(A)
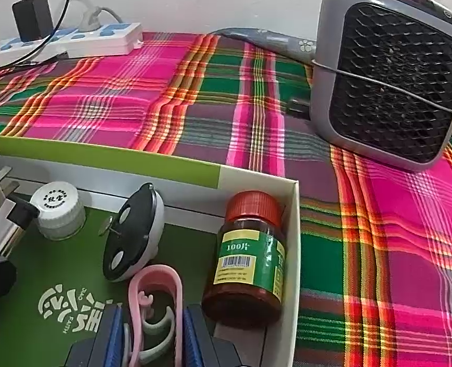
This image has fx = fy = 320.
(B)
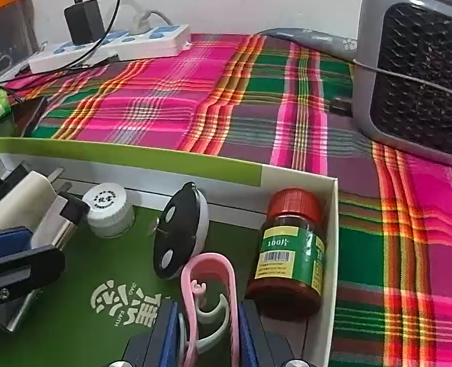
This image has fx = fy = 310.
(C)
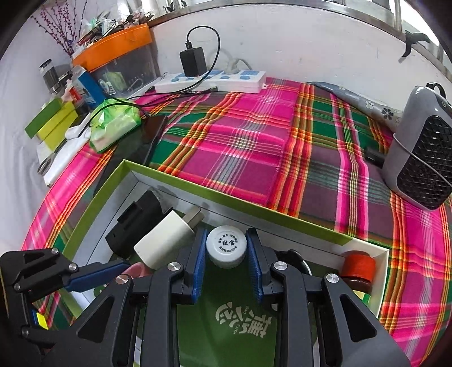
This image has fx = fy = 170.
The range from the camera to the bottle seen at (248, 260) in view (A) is 4.6 inches.
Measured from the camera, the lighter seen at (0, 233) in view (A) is 4.7 inches away.
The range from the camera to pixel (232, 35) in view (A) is 16.7 inches.
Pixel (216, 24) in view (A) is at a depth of 17.5 inches.
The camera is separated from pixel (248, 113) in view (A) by 10.0 inches.
